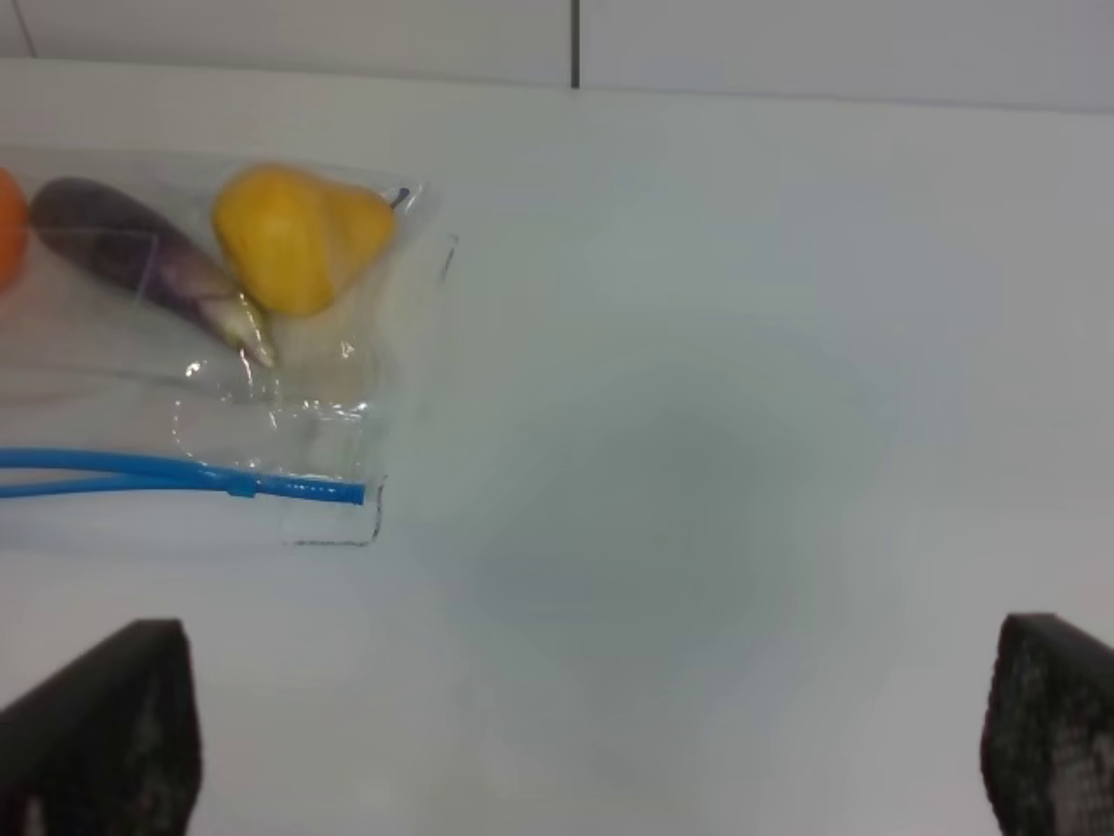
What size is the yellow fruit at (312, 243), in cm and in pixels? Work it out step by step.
Physical size ~ 7.3 cm
Edge pixels: (242, 173), (350, 281)
Apparent size = sqrt((350 - 242)**2 + (281 - 173)**2) = 153 px
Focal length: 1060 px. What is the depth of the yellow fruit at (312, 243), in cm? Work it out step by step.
Distance = focal length * physical size / apparent size = 1060 * 7.3 / 153 = 50.6 cm
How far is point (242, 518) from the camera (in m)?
0.472
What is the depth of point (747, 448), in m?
0.495
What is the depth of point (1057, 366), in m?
0.527
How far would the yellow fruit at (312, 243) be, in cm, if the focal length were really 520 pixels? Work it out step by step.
Distance = focal length * physical size / apparent size = 520 * 7.3 / 153 = 24.8 cm
